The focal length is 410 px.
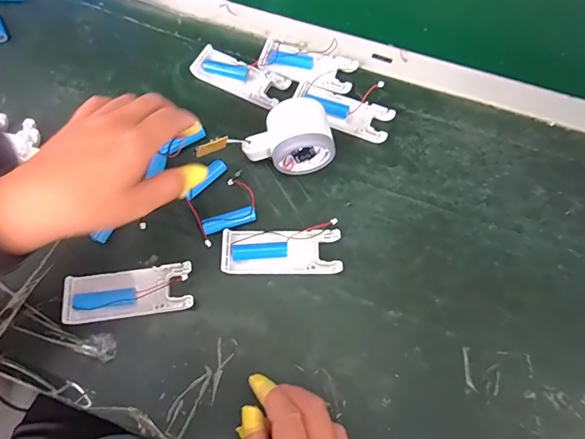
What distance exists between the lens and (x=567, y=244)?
39.4 cm

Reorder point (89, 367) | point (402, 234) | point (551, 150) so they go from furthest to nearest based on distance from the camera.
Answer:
1. point (551, 150)
2. point (402, 234)
3. point (89, 367)

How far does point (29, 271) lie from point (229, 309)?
18.1cm

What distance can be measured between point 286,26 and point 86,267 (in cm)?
34.0

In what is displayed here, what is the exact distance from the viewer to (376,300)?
0.369m

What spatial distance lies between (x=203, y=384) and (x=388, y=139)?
0.954 ft

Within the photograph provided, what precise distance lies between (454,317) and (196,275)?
0.229 metres

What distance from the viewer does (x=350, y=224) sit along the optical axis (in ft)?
1.297

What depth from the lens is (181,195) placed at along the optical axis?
1.013 ft

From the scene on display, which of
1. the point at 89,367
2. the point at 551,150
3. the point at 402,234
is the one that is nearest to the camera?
the point at 89,367

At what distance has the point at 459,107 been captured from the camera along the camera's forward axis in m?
0.445

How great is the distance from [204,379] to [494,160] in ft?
1.145

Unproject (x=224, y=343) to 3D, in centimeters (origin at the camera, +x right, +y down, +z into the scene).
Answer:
(-5.7, 10.3, 34.9)

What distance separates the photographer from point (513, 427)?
0.339 metres

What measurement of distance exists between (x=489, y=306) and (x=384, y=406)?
0.127 meters

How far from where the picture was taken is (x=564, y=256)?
15.33 inches

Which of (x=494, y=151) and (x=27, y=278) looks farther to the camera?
(x=494, y=151)

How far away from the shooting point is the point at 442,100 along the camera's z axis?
0.448m

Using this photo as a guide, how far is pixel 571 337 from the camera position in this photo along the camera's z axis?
363mm

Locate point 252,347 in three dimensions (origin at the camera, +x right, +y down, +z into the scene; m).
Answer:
(-0.033, 0.106, 0.348)

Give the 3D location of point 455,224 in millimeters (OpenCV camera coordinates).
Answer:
(156, 4, 399)

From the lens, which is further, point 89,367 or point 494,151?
point 494,151

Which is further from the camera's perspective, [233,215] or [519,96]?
[519,96]
